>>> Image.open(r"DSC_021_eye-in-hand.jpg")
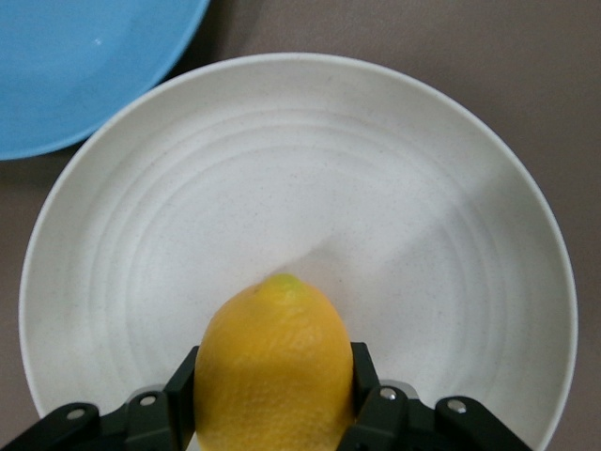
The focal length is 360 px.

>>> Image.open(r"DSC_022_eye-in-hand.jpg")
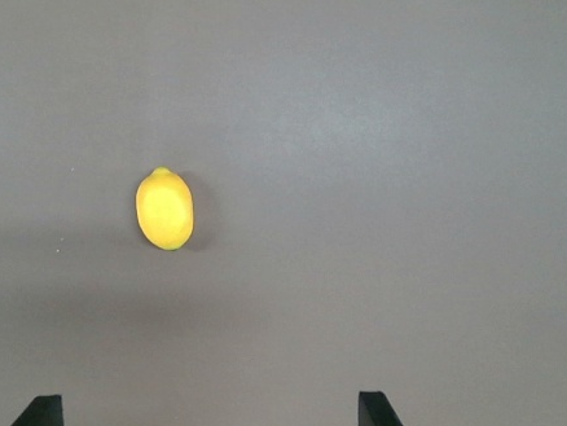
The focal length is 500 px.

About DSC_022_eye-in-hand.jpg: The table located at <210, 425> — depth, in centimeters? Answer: ~60.0 cm
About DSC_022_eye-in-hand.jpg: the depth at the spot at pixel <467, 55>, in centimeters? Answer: ~58.3 cm
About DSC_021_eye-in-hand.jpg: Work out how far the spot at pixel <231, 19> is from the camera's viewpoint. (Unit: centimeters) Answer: ~15.6 cm
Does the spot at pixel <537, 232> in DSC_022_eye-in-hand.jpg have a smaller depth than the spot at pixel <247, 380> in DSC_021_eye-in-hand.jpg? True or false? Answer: False
